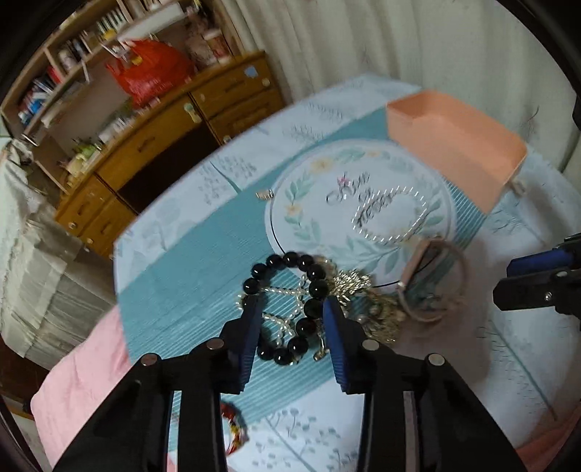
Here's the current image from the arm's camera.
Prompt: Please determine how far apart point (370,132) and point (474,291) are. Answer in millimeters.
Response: 238 millimeters

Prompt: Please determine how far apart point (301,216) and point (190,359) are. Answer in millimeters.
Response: 181 millimeters

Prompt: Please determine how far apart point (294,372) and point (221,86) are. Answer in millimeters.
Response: 924 millimeters

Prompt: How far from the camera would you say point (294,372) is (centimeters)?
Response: 15.4 centimeters

